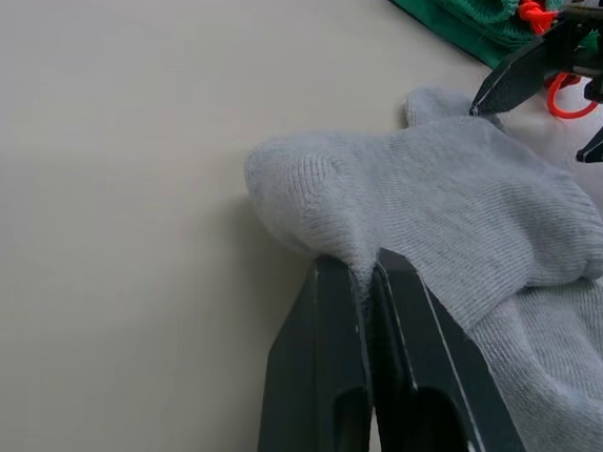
true distance the surface at (208, 307) to the surface at (367, 281):
5 cm
true distance the surface at (204, 419) to the surface at (566, 411):
8 cm
true distance the surface at (448, 187) to the surface at (537, 220):
3 cm
lens-to-surface at (537, 220) distance:
13 cm
